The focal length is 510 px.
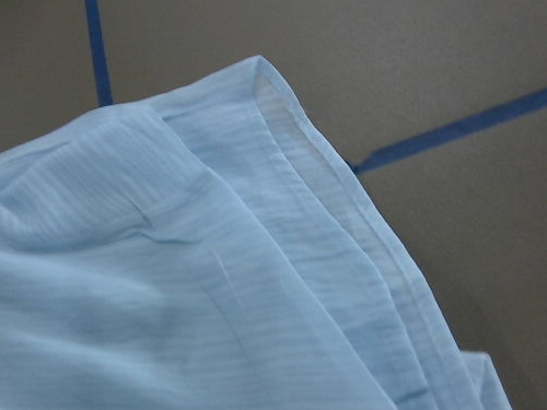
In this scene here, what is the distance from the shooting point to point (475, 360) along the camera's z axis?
8.31 inches

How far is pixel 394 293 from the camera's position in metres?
0.229

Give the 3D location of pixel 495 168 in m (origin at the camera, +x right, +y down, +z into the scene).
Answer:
(0.105, -0.017, 0.247)

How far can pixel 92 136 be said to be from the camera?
0.293 m

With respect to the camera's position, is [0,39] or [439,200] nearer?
[439,200]

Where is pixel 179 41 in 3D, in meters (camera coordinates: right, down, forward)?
(-0.063, -0.111, 0.336)

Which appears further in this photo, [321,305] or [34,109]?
[34,109]

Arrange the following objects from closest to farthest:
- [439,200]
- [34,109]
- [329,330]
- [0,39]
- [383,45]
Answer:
[329,330]
[439,200]
[383,45]
[34,109]
[0,39]

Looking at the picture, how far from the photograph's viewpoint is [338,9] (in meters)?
0.316

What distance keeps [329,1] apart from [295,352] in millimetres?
219

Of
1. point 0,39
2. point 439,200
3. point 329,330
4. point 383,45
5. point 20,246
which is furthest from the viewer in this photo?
point 0,39

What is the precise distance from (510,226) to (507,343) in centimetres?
5.2

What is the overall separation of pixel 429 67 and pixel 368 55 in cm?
3.5

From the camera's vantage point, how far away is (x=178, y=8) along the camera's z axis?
0.351 metres

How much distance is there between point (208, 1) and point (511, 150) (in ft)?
0.721

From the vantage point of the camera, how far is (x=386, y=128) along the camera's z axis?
0.886 ft

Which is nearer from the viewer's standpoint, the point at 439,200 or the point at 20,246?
the point at 439,200

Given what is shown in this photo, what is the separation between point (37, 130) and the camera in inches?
13.03

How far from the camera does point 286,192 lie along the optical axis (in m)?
0.264

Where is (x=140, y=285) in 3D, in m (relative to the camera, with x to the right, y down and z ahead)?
(-0.067, 0.041, 0.251)

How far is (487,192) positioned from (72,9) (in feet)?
1.062

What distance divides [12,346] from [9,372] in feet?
0.040

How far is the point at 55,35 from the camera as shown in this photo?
14.59 inches
